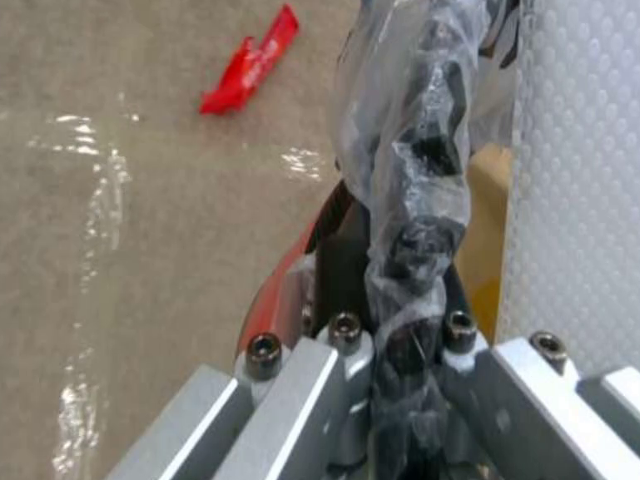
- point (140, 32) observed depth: 62.6 cm.
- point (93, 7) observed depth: 61.7 cm.
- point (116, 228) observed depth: 51.4 cm.
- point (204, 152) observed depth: 58.3 cm.
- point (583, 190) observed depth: 10.5 cm.
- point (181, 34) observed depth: 64.7 cm.
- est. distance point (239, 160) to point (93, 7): 28.5 cm.
